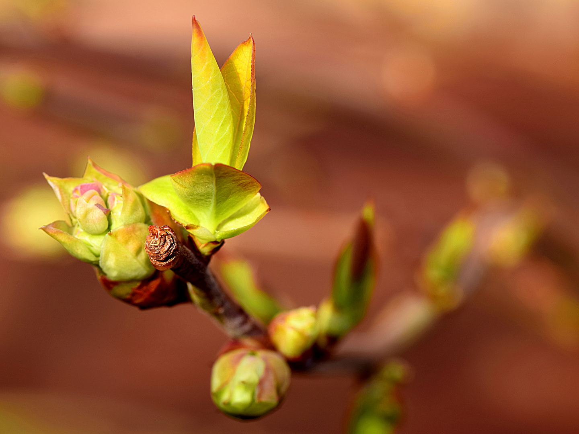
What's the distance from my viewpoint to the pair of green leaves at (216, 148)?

The camera is 0.088m from the pair of green leaves at (216, 148).

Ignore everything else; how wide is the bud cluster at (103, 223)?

0.017m or so.

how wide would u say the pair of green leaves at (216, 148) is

Probably around 0.014m.

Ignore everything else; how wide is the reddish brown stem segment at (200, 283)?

I'd say 0.004m.

